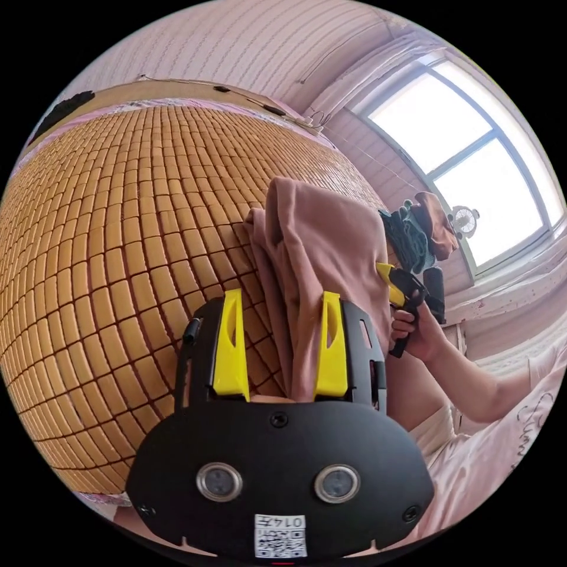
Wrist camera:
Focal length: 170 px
Q: What's the 3D distance pixel (254, 253) to pixel (222, 288) in millimetres? Number only.
A: 61
Q: Say the depth of pixel (408, 192). [millimetres] Number only.
A: 1052
Q: depth of pixel (265, 362)
[millimetres] Number only.
A: 166
Q: Okay, how far behind pixel (208, 254) does pixel (424, 254) sit in millimetres? Number only.
A: 309
Q: Which is at less depth: pixel (254, 253) or pixel (222, 288)?
A: pixel (222, 288)
